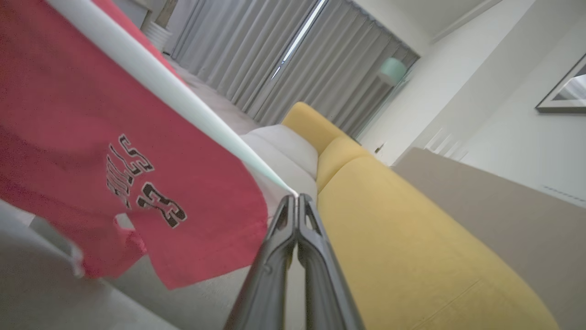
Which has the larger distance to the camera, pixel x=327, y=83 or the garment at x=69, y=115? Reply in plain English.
Between pixel x=327, y=83 and the garment at x=69, y=115, the more distant from the lens is pixel x=327, y=83.

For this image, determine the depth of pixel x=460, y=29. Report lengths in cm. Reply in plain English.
From where the picture was taken, pixel x=460, y=29 is about 212.0 centimeters away.

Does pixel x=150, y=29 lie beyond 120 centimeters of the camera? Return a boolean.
True

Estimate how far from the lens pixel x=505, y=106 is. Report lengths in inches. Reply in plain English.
The camera sees pixel x=505, y=106 at a depth of 51.9 inches.

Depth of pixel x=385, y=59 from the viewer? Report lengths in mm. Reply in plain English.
The distance between the lens and pixel x=385, y=59 is 2984 millimeters.

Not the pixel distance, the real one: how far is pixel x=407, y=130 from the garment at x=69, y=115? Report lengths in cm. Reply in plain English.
A straight line from pixel x=407, y=130 to the garment at x=69, y=115 would be 189.4 centimeters long.

